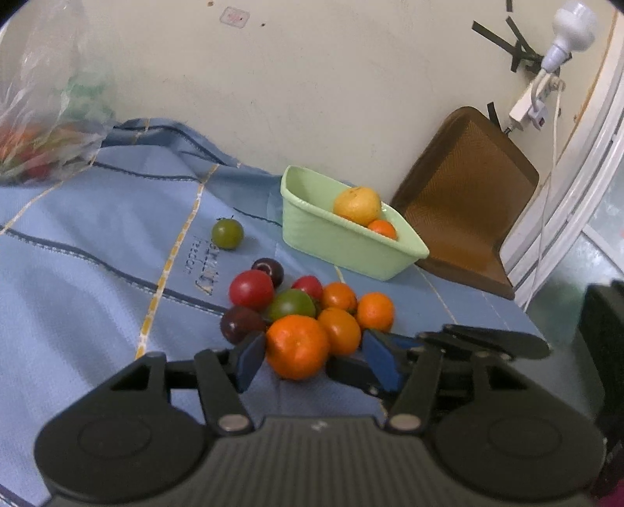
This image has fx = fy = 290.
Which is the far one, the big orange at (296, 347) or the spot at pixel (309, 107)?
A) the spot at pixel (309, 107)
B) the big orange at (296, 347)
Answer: A
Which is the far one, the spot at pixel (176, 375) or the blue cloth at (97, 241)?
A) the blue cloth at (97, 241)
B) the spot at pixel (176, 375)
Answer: A
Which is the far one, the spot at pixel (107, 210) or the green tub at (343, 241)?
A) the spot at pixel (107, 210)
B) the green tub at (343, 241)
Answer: B
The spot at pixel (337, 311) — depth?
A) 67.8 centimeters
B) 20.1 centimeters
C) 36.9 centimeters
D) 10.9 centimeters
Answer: B
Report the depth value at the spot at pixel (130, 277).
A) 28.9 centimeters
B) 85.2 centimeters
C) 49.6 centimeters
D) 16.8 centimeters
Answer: D
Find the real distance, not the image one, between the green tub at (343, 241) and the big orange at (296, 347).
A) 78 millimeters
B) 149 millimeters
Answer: B
